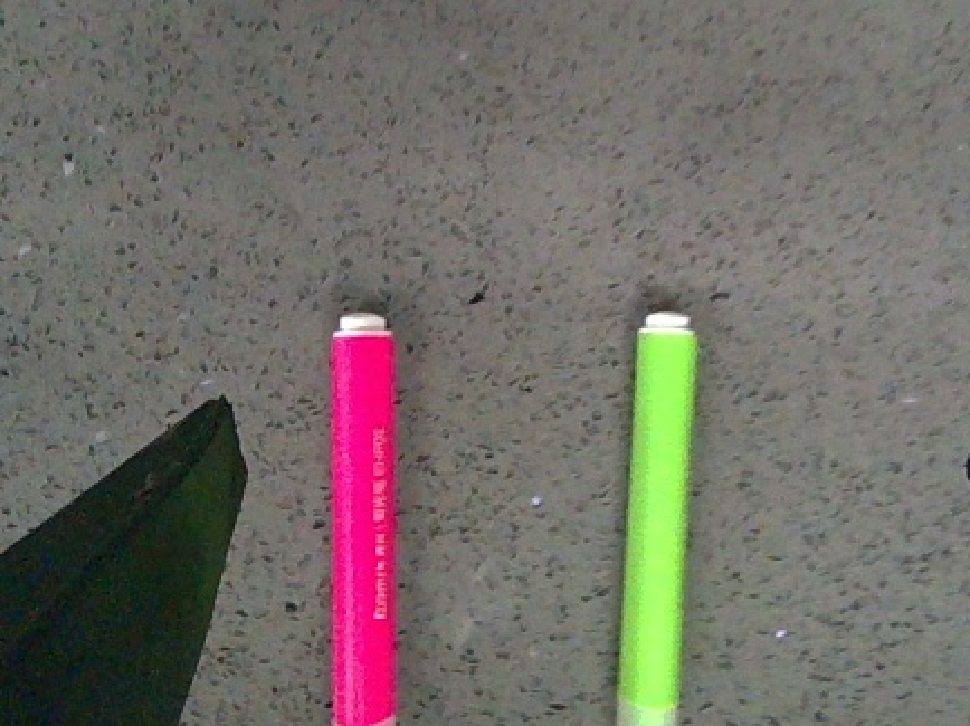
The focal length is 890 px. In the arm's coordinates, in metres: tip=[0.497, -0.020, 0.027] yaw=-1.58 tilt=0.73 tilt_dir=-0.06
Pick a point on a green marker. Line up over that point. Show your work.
Green marker: pixel (667, 349)
Going straight down, the gripper lands at: (524, 420)
Offset right in the image ≈ 0.036 m
Offset up in the image ≈ 0.018 m
Image right, in the arm's axes = (cos(yaw), sin(yaw)) = (cos(-1.58), sin(-1.58)) = (-0.009, -1.000)
Image up, in the arm's axes = (-sin(yaw), cos(yaw)) = (1.000, -0.009)
Move = offset right × image right + offset up × image up = 0.036 × (-0.009, -1.000) + 0.018 × (1.000, -0.009) = (0.018, -0.036) m
Target = tip + move = (0.497, -0.020) + (0.018, -0.036) = (0.515, -0.056) m
Distance to move = √(0.018² + (-0.036)²) = 0.040 m
Lined up to begin with (within 0.02 m)? 0.040 ≥ 0.02, so no
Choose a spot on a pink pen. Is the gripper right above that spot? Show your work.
Pink pen: pixel (365, 387)
Going straight down, the gripper lands at: (524, 420)
Offset right in the image ≈ -0.041 m
Offset up in the image ≈ 0.008 m
Image right, in the arm's axes = (cos(yaw), sin(yaw)) = (cos(-1.58), sin(-1.58)) = (-0.009, -1.000)
Image up, in the arm's axes = (-sin(yaw), cos(yaw)) = (1.000, -0.009)
Move = offset right × image right + offset up × image up = -0.041 × (-0.009, -1.000) + 0.008 × (1.000, -0.009) = (0.008, 0.041) m
Target = tip + move = (0.497, -0.020) + (0.008, 0.041) = (0.505, 0.021) m
Distance to move = √(0.008² + 0.041²) = 0.042 m
Lined up (within 0.02 m)? 0.042 ≥ 0.02, so no
